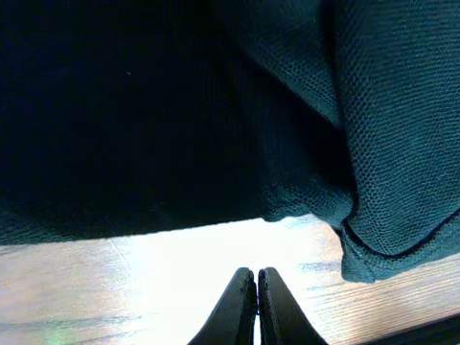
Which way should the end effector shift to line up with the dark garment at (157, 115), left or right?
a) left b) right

a) left

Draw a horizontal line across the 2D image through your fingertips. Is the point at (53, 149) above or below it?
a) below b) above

b) above

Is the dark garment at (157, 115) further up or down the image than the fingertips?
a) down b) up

b) up

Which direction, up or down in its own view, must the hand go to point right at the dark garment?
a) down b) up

b) up

